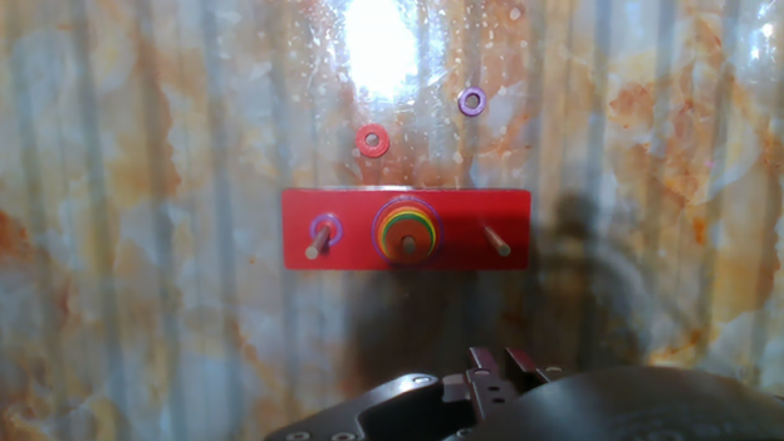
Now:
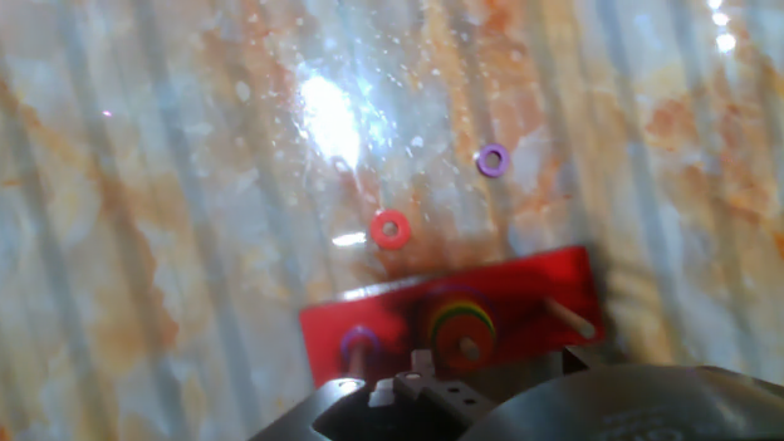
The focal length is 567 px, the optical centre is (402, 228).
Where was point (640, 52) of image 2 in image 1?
[622, 35]
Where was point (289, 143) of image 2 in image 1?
[303, 46]
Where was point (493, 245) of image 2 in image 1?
[455, 174]
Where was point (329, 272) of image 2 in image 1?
[314, 164]
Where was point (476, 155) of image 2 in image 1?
[460, 94]
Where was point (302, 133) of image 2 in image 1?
[315, 40]
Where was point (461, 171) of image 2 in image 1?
[444, 105]
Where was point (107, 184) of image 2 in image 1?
[143, 45]
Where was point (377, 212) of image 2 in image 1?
[364, 124]
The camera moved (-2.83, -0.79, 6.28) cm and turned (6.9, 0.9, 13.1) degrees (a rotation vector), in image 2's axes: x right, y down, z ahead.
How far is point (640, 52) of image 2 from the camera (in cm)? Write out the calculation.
Match in image 1: (622, 35)
Lens distortion: small
With the camera's turn undone = (622, 35) rotated by (-6.9, -0.9, -13.1) degrees = (564, 67)
Shift in x = 564 − 640 = -76 px
Pixels from centre = 564 − 402 = 162 px
Depth = (focal length × move right − pixels from centre × move ahead) / shift = (567 × (-2.83) − 162 × 6.28) / (-76) = (-1604.61 − 1017.36) / (-76) = -2621.97 / (-76) = 34.5 cm
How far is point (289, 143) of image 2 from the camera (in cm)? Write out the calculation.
Match in image 1: (303, 46)
Lens distortion: small
With the camera's turn undone = (303, 46) rotated by (-6.9, -0.9, -13.1) degrees = (267, 145)
Shift in x = 267 − 289 = -22 px
Pixels from centre = 267 − 402 = -135 px
Depth = (focal length × move right − pixels from centre × move ahead) / shift = (567 × (-2.83) − (-135) × 6.28) / (-22) = (-1604.61 − (-847.8)) / (-22) = -756.81 / (-22) = 34.4 cm
